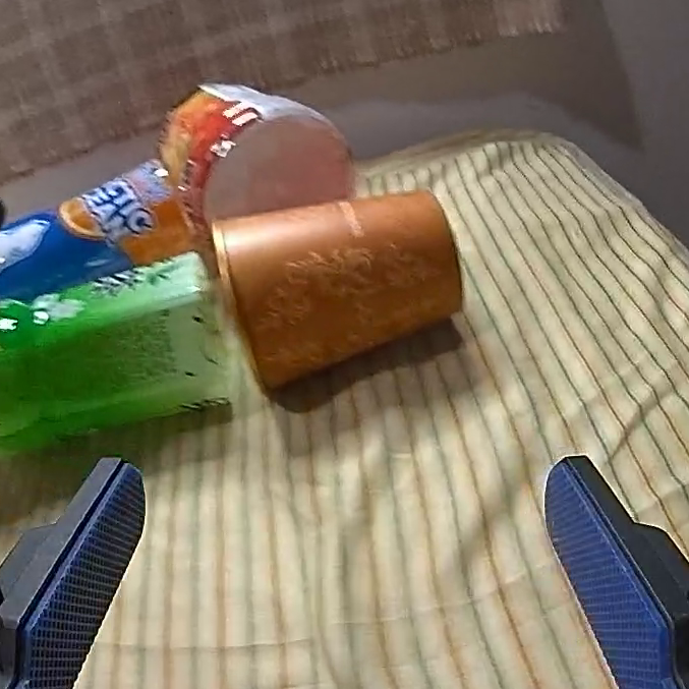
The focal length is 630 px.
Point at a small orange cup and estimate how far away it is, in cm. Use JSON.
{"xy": [320, 284], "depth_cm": 21.6}
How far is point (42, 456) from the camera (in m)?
0.246
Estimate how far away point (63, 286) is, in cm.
29.1
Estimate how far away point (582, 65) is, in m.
0.416
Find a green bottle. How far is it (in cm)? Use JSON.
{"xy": [128, 348], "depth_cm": 22.1}
